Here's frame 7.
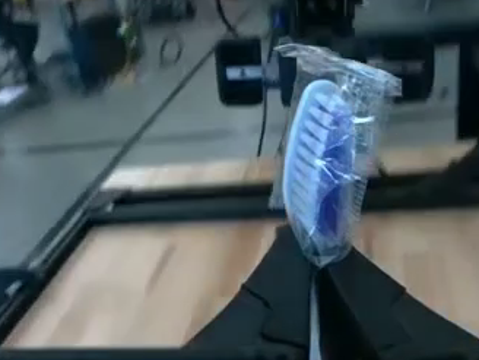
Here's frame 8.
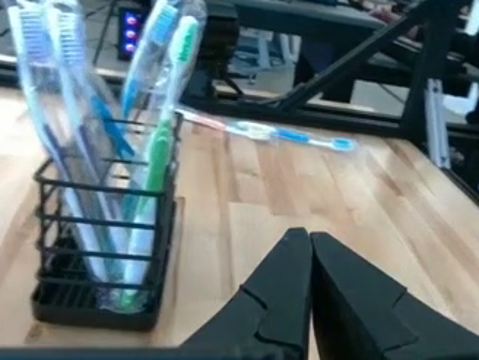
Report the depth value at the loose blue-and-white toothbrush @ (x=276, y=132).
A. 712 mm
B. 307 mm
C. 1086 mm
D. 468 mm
A
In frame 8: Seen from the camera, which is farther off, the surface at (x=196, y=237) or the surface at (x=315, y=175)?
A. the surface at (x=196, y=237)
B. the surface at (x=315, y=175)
B
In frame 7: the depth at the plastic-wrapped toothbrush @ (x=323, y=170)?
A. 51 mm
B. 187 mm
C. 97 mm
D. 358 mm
C
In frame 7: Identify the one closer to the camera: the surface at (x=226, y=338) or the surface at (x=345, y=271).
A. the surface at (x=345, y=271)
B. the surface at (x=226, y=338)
B
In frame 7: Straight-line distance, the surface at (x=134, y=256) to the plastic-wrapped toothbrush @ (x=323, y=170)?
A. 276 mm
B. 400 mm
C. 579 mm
C
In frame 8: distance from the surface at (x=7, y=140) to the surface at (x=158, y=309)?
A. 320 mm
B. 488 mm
A
